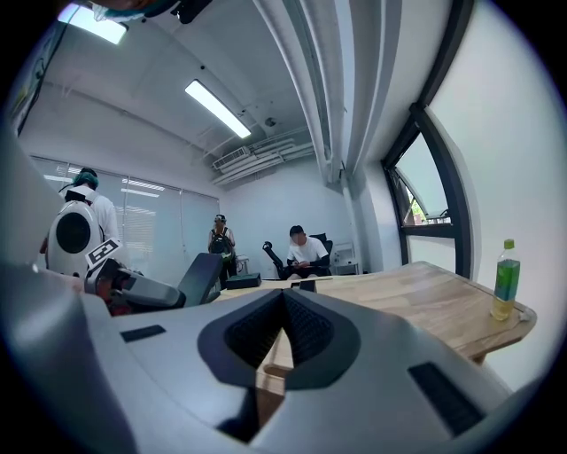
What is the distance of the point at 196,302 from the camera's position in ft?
0.40

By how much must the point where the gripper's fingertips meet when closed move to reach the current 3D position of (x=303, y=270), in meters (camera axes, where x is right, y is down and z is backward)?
(0.267, 0.521, -1.517)

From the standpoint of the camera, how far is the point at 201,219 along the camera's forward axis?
2.84 m

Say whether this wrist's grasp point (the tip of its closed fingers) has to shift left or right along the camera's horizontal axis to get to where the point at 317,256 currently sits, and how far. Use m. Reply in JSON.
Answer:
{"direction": "right", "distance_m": 0.449}

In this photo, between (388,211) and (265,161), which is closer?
(388,211)

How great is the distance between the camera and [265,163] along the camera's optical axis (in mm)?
2798

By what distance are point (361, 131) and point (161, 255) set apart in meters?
3.45

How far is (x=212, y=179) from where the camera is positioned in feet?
10.67

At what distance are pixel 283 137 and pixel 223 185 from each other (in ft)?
7.03

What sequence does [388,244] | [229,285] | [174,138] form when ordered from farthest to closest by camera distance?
[174,138]
[388,244]
[229,285]

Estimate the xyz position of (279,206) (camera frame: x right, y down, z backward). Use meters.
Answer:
(-0.071, -0.427, -2.984)

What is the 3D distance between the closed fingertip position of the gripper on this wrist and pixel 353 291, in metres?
0.62

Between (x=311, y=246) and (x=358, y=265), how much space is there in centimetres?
100.7

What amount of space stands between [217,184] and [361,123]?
11.148 ft

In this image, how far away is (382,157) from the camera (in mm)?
1261

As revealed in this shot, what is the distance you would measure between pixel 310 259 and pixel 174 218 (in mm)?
2636

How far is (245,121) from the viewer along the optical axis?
2.17m

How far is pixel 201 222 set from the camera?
9.297 ft

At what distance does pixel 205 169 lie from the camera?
10.037 ft

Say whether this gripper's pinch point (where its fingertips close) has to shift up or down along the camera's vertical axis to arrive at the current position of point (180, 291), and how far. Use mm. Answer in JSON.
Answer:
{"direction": "down", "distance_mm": 24}

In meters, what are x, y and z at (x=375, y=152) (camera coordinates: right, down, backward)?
(0.978, -0.773, -1.152)

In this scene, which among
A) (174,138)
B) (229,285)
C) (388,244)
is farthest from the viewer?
(174,138)

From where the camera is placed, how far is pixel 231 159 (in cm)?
264.2

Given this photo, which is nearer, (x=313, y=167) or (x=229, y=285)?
(x=229, y=285)

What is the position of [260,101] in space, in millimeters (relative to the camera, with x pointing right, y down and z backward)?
(-375, -2050, -1743)

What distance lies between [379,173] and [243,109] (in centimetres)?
236.9
